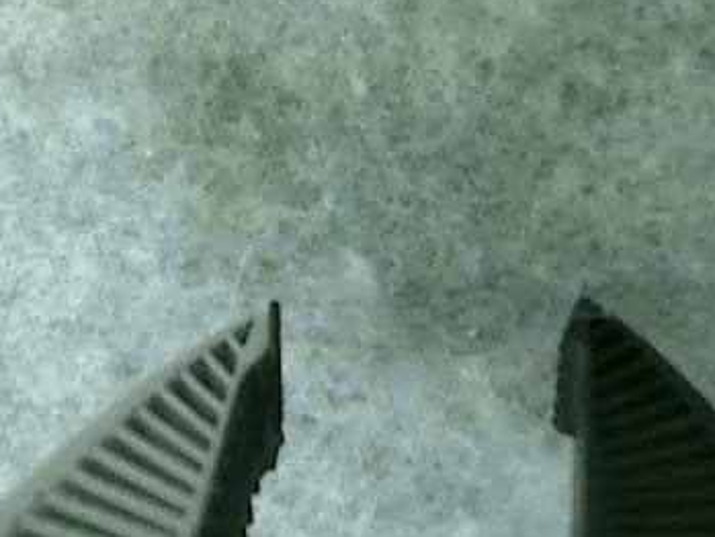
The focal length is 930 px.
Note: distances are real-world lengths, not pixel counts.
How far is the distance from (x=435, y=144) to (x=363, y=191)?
1.0cm

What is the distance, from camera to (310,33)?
105 mm

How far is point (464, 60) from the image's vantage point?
10.4 cm

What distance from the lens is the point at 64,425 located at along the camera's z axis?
0.407ft

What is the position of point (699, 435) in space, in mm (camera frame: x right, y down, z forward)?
(34, 16, 94)

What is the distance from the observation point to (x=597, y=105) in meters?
0.105

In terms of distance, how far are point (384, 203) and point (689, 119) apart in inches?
1.43

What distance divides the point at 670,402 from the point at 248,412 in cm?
4.4

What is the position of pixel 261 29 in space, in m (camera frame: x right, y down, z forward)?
(-0.011, -0.028, 0.106)

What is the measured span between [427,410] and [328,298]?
0.062 ft

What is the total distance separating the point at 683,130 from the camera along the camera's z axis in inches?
4.12

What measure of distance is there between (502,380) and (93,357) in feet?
0.171

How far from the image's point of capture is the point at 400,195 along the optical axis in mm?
111

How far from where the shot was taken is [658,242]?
0.357ft

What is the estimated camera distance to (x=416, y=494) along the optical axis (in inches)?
4.77

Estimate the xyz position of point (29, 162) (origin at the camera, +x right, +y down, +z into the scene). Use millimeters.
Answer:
(-40, -13, 115)

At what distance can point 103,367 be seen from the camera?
0.400 ft

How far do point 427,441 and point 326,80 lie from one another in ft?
0.153
